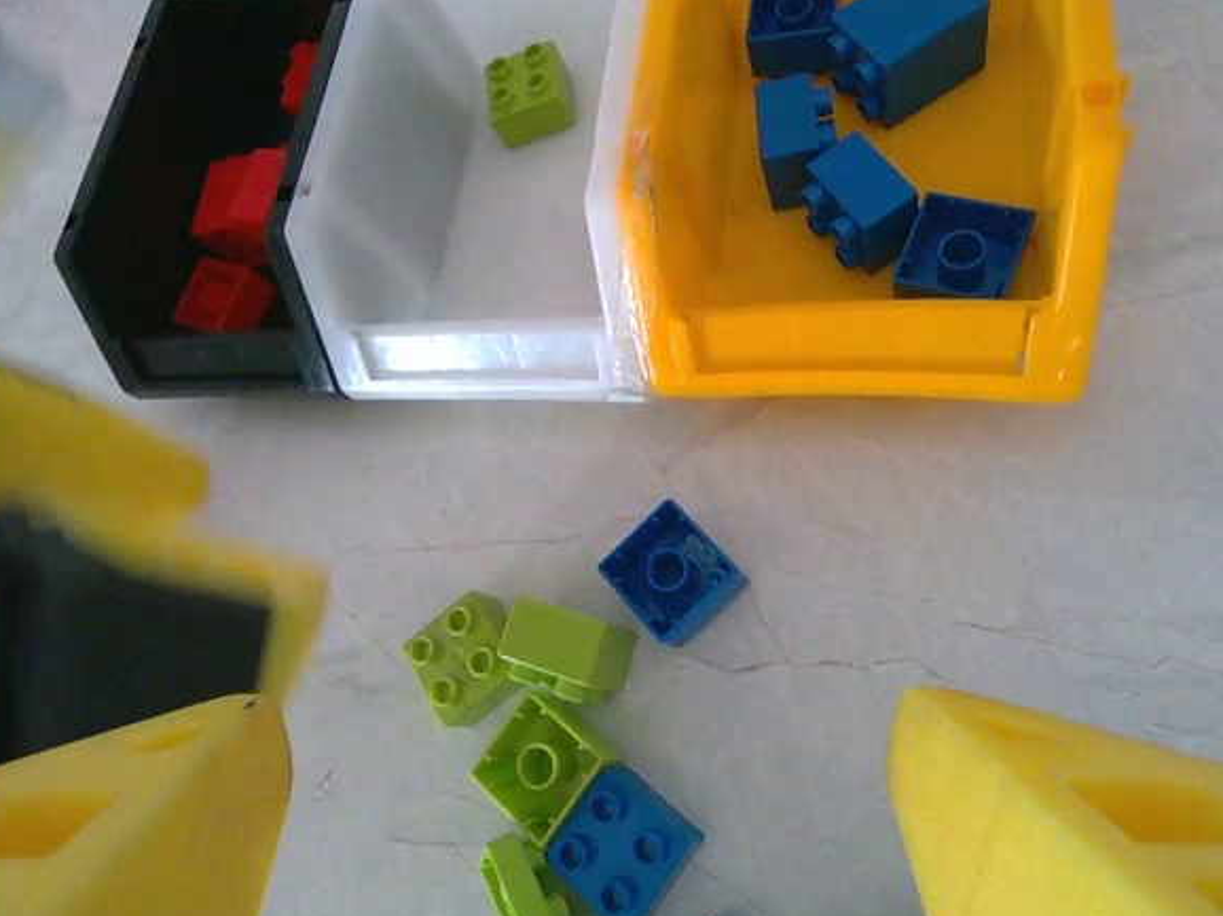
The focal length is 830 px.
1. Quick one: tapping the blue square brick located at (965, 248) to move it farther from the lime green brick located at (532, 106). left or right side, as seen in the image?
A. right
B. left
B.
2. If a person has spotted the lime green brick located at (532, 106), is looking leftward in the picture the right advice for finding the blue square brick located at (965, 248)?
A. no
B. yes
A.
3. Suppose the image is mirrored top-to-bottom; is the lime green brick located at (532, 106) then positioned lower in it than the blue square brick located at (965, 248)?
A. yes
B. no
A.
